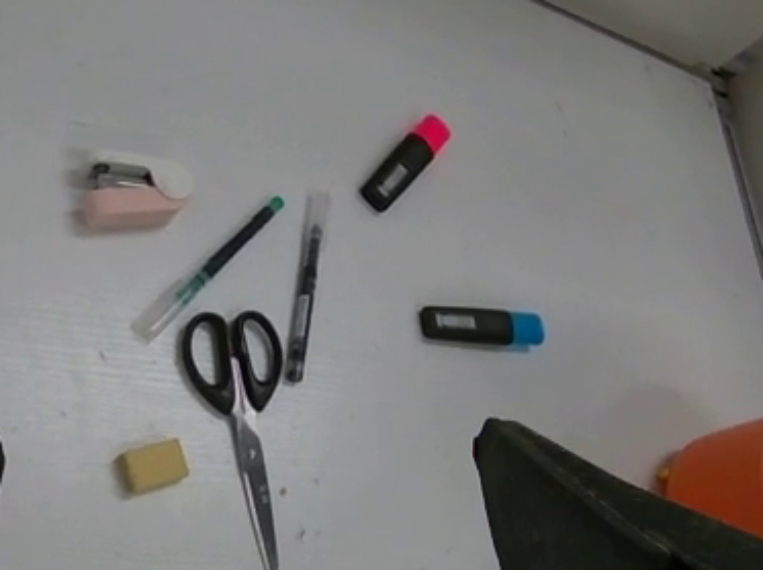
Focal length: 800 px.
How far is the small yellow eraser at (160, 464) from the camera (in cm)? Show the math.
Real size ≈ 3.4 cm
Edge pixels: (123, 476), (184, 458)
Apparent size = √((184 − 123)² + (476 − 458)²) = 64 px
Distance = focal length × real size / apparent size = 800 × 3.4 / 64 = 42.5 cm
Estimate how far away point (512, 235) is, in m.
0.639
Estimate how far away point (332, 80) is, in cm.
59.7
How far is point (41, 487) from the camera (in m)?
0.404
